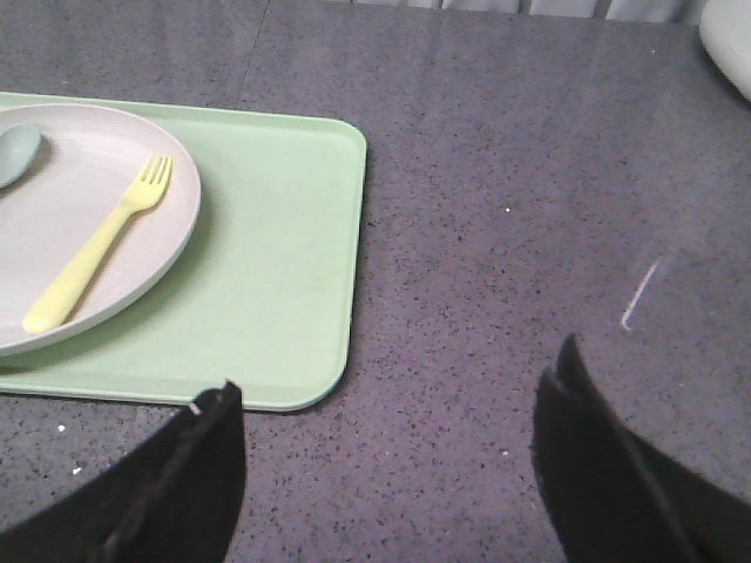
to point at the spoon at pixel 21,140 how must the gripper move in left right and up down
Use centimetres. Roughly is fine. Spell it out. left by twenty-six centimetres, up by one centimetre
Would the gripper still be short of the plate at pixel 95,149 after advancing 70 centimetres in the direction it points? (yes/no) no
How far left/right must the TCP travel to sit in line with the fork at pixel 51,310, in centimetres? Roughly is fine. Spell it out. left by nineteen centimetres
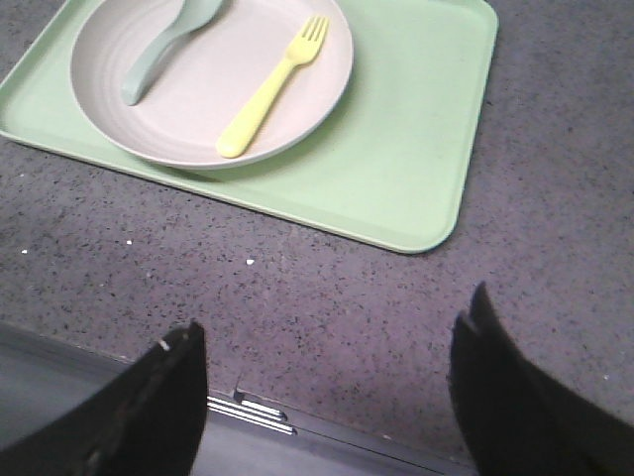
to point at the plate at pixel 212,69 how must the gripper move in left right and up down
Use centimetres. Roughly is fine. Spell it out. left by nine centimetres, up by five centimetres
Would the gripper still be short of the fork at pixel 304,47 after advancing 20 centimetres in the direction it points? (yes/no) yes
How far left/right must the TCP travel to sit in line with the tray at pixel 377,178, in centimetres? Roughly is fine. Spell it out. right by four centimetres
